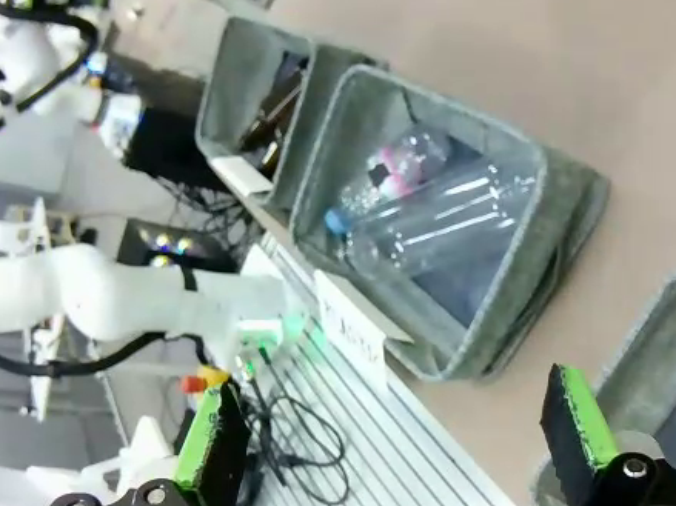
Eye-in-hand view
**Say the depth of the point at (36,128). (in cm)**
I'd say 485.0cm.

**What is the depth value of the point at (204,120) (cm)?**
Around 88.5cm.

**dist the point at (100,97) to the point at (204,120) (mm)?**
Approximately 1140mm.

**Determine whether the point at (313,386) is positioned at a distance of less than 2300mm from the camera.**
Yes

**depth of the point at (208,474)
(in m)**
I'd estimate 0.117m.

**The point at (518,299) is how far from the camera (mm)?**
Estimated at 448mm.

